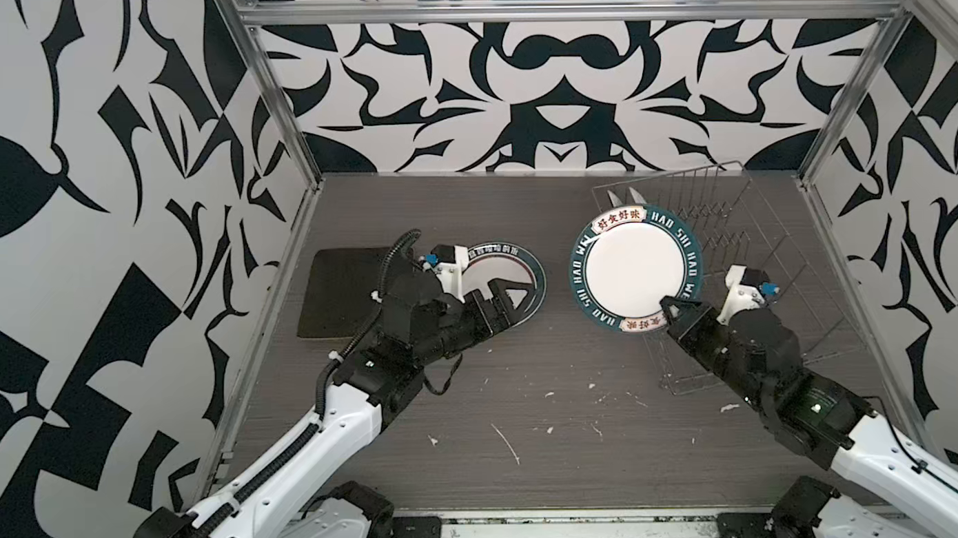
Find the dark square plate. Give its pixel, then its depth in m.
(325, 269), 1.049 m
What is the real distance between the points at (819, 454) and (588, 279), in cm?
38.0
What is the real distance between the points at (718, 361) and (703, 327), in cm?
4.9
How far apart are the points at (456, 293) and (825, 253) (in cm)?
83.8
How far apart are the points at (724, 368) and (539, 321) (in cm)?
41.7
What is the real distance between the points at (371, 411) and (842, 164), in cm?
108.4
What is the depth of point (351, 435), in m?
0.530
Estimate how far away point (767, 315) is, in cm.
57.6
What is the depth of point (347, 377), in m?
0.573
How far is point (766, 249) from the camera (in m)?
1.034
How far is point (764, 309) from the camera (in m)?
0.583
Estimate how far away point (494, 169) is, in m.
1.289
